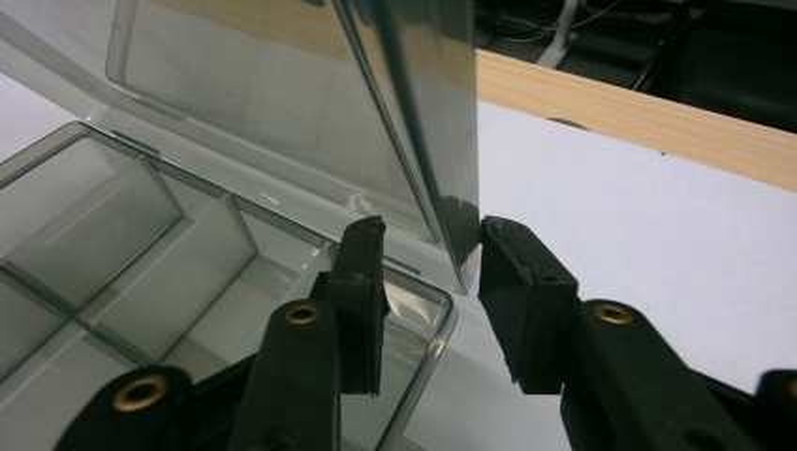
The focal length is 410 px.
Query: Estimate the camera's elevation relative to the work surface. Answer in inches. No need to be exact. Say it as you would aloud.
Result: Six inches.
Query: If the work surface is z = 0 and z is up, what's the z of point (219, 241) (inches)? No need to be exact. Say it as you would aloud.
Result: One inch.
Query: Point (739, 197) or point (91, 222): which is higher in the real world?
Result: Point (91, 222).
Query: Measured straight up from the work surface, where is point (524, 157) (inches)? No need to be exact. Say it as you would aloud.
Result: Zero inches.
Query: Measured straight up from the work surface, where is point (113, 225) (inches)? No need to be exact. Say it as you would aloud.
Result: One inch.
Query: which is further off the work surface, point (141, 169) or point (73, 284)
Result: Point (141, 169).
